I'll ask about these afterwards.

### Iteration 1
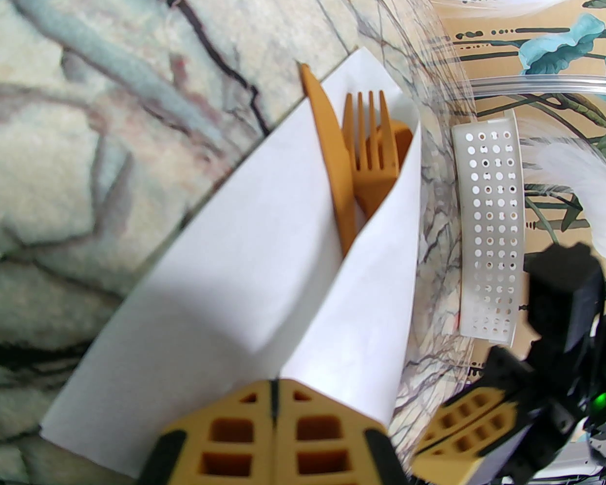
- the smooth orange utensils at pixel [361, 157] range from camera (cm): 12.5
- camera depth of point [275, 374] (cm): 9.7

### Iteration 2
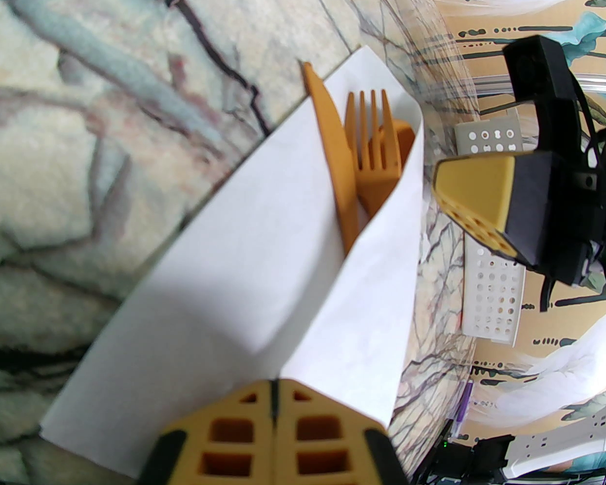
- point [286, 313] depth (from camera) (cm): 10.2

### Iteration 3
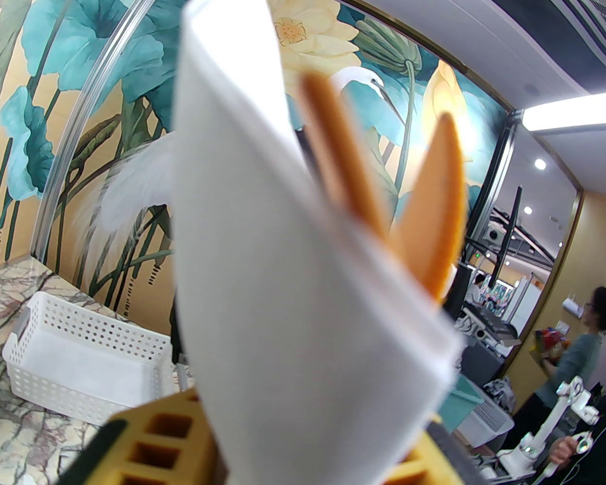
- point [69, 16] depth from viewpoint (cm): 38.2
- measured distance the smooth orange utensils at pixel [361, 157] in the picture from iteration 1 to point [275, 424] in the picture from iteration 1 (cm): 10.0

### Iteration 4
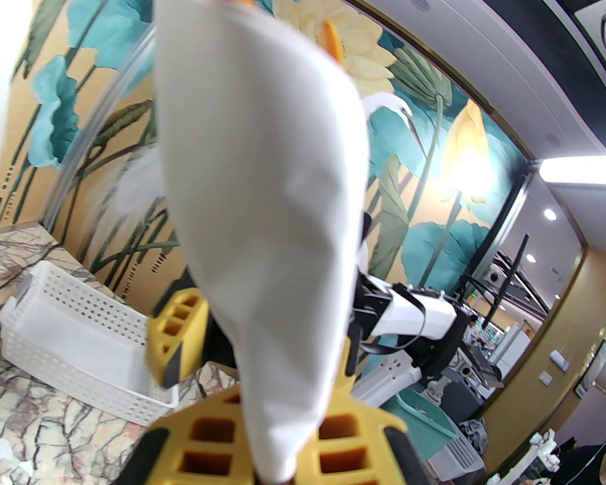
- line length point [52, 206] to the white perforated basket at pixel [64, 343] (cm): 44.1
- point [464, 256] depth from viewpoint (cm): 78.3
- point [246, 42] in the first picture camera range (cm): 8.7
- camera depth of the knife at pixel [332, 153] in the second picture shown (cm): 11.6
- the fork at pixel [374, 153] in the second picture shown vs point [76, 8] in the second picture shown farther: fork at pixel [374, 153] in the second picture shown
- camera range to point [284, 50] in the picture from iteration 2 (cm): 10.0
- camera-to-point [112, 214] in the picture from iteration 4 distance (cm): 70.3
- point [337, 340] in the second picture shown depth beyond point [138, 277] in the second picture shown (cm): 4.9
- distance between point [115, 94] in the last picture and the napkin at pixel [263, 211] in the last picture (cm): 82.9
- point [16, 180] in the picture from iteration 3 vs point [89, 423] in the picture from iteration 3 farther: point [16, 180] in the picture from iteration 3
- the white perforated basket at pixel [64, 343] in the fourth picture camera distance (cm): 42.0
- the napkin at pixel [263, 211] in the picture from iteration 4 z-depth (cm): 4.4
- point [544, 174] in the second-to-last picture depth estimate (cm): 295.8
